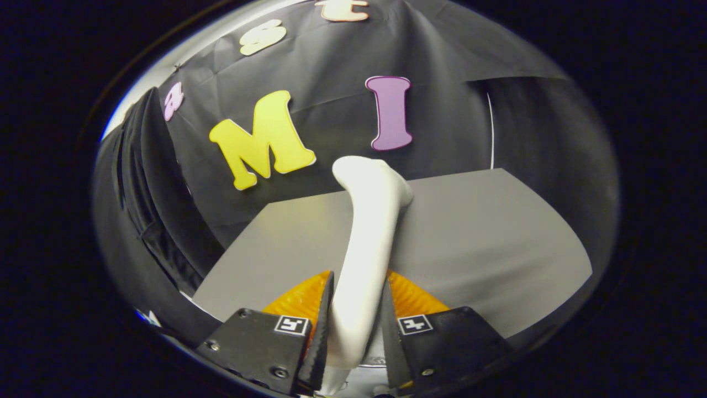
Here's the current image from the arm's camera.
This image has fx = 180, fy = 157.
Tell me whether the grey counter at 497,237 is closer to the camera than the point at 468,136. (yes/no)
yes
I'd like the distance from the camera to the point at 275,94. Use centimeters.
41.7 centimeters
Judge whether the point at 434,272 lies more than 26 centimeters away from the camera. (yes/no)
no
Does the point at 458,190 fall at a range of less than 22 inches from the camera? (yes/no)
yes
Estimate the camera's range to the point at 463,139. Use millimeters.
459 millimeters
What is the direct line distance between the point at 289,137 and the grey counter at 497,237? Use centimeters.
58.7 centimeters
